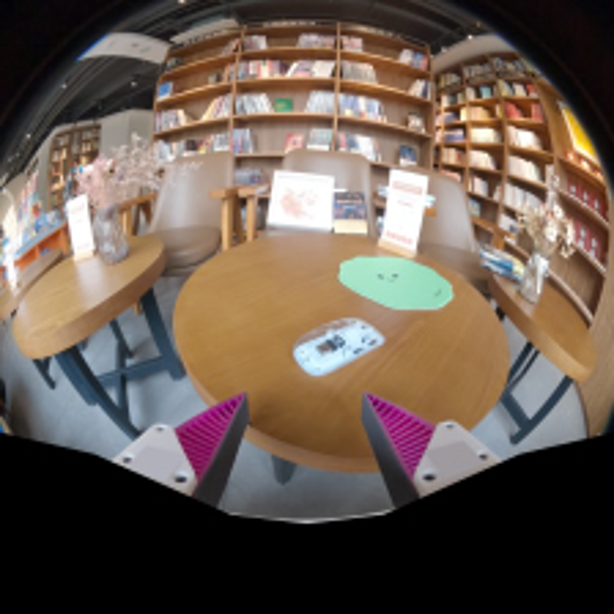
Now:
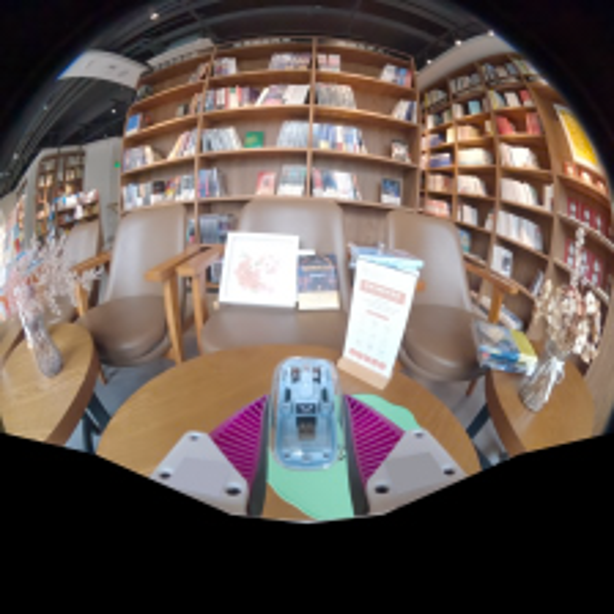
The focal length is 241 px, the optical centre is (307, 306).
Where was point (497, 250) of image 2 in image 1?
[504, 219]
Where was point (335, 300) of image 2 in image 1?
[364, 227]
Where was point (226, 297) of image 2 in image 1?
[273, 220]
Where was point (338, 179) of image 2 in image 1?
[361, 142]
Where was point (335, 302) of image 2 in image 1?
[364, 229]
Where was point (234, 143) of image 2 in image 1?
[266, 108]
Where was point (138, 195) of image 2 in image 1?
[170, 153]
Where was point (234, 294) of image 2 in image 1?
[280, 218]
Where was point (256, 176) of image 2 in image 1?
[285, 137]
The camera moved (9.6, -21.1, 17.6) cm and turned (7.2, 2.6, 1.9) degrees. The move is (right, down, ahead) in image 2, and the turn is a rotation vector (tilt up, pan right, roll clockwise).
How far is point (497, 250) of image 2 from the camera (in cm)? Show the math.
Match in image 1: (504, 219)
Lens distortion: too large to triangulate
Depth ≈ 176.7 cm
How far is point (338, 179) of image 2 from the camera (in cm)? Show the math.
Match in image 1: (361, 142)
Lens distortion: too large to triangulate
Depth ≈ 164.1 cm
